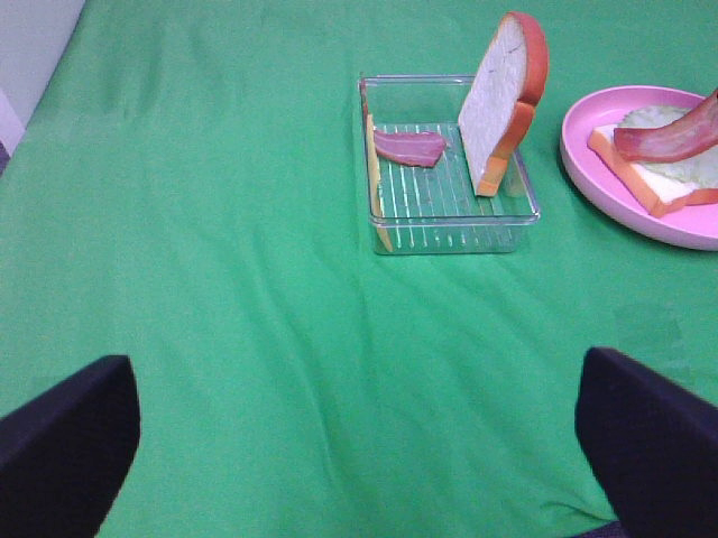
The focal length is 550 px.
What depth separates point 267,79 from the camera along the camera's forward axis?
614mm

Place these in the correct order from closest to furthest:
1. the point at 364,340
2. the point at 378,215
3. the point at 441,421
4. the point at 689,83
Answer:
the point at 441,421 → the point at 364,340 → the point at 378,215 → the point at 689,83

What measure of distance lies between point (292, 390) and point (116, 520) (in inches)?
4.92

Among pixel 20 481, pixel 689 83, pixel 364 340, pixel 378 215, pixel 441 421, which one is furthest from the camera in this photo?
pixel 689 83

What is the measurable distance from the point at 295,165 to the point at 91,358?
242mm

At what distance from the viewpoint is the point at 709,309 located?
1.419 feet

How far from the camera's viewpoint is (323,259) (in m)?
0.45

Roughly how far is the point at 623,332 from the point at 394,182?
22.8 centimetres

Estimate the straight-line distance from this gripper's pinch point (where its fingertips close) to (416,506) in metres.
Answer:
0.25

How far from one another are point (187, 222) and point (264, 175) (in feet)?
0.28

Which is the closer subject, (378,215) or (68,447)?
(68,447)

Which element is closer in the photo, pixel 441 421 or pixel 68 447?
pixel 68 447

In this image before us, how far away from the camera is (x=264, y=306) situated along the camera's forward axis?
42.1 cm

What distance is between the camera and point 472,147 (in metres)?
0.52

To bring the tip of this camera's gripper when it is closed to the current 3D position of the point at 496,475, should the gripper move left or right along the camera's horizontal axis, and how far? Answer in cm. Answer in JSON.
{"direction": "right", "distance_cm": 8.7}

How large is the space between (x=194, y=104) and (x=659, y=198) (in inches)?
17.79

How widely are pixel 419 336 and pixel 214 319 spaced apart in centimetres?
15.2

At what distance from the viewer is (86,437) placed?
0.326 feet

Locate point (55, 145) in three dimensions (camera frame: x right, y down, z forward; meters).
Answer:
(-0.286, -0.095, 0.531)

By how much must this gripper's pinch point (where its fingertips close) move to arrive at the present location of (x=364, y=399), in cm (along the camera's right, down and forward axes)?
(0.5, 7.3, 25.4)

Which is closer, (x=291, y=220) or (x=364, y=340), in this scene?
(x=364, y=340)

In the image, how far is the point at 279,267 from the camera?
446mm

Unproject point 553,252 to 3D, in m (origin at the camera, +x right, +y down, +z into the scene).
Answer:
(0.165, 0.007, 0.465)

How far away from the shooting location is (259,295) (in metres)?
0.43

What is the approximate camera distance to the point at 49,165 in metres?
0.51

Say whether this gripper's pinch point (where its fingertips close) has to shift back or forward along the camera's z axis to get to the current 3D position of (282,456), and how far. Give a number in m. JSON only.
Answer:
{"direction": "forward", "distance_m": 0.228}

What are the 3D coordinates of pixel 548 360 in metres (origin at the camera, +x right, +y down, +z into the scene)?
(0.137, 0.083, 0.400)
